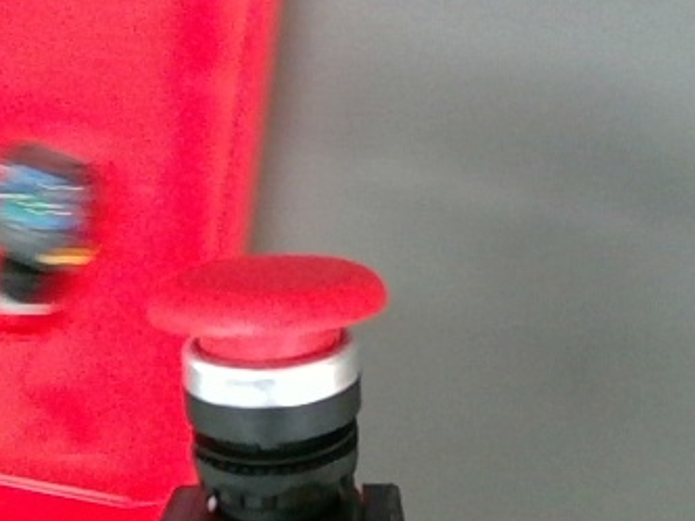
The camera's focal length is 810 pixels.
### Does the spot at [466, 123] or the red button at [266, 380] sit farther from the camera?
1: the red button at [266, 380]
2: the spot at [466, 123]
2

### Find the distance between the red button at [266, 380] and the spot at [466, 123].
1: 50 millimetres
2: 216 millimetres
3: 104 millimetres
2

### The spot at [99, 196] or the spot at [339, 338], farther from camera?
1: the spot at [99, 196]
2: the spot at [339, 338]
1

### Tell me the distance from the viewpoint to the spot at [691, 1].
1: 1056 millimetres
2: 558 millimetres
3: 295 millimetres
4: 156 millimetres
3

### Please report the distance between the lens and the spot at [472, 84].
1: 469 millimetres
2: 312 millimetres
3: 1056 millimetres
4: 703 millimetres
2

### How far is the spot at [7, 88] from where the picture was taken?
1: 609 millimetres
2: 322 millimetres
2

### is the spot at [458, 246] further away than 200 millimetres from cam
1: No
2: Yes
2

